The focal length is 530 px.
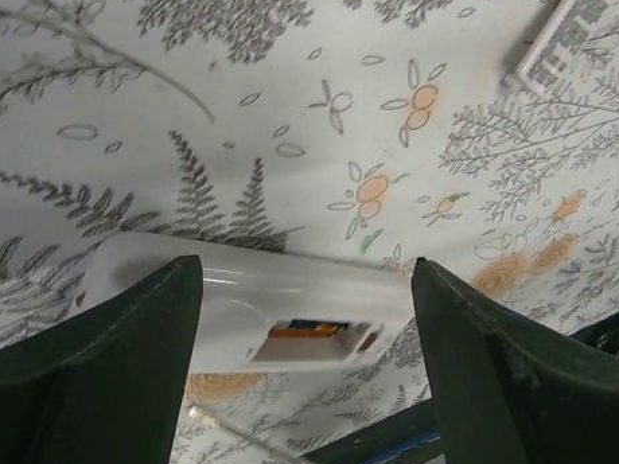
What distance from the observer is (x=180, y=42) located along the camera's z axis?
12.1 centimetres

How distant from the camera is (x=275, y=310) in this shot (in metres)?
0.179

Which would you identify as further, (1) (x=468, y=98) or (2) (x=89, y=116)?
(1) (x=468, y=98)

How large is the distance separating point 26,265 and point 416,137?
4.96 inches

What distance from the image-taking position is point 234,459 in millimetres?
278

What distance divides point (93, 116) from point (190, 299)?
52 mm

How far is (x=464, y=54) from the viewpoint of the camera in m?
0.164

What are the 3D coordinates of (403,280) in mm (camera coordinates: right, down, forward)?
(40, 20, 226)

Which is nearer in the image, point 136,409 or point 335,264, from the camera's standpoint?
point 136,409

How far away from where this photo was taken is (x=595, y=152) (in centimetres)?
24.1

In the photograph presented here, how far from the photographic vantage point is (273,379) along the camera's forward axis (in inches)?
9.54

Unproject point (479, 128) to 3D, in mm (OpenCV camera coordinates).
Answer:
(62, -38, 191)

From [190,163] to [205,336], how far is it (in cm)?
5.8

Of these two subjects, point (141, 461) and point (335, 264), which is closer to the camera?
point (141, 461)

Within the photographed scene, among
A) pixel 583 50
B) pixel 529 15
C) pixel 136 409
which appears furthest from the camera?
pixel 583 50

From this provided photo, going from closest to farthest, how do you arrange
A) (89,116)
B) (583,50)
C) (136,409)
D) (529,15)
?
(136,409)
(89,116)
(529,15)
(583,50)

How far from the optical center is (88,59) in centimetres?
11.5

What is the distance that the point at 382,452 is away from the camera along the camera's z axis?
0.384 metres

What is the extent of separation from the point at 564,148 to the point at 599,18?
2.59 inches

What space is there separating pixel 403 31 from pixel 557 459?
0.118m

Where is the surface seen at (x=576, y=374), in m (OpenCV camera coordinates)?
(0.036, 0.019, 0.071)

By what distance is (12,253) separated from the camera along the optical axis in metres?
0.138

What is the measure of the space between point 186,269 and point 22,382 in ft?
0.238
